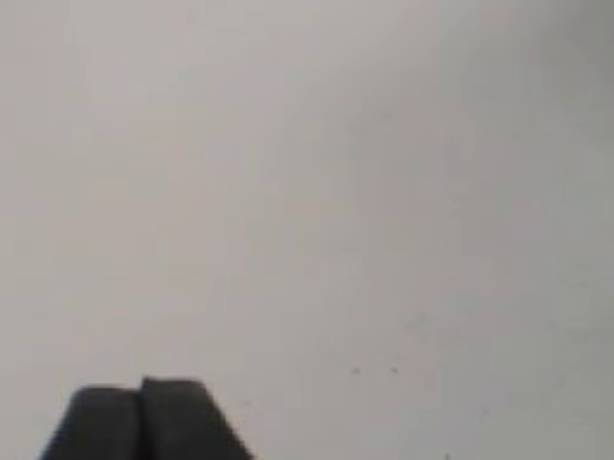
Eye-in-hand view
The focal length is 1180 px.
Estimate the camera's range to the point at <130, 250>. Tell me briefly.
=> It's about 0.388 m away.
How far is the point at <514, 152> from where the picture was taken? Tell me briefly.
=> 0.361 m, roughly.
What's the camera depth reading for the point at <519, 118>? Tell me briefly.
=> Depth: 0.370 m.
